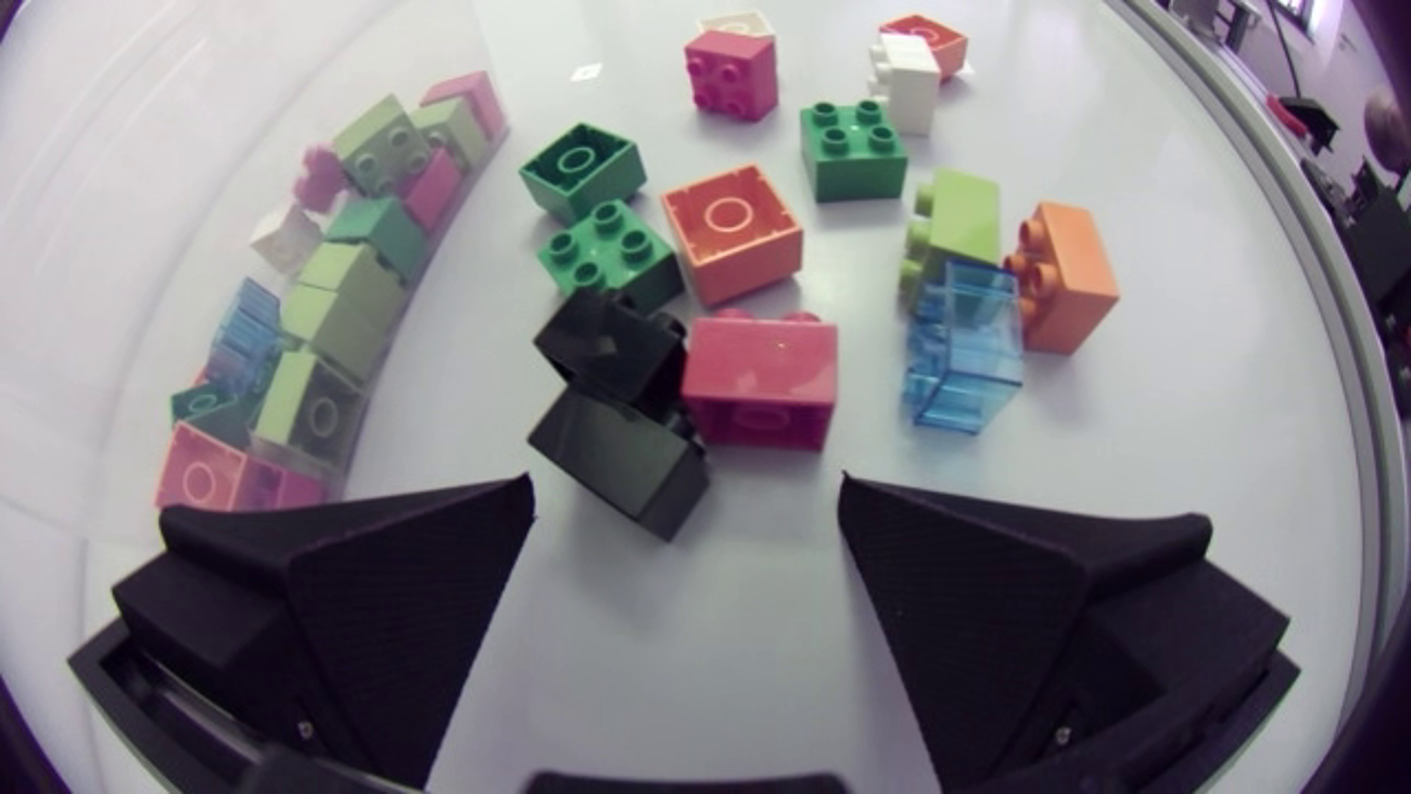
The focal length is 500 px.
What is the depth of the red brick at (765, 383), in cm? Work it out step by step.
True size ≈ 3.1 cm
Opposite edges: (682, 383), (836, 383)
Apparent size = 836 - 682 = 154 px
Depth = focal length * true size / apparent size = 500 * 3.1 / 154 = 10.1 cm
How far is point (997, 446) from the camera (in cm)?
11.2
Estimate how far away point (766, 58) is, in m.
0.168
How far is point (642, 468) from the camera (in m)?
0.095
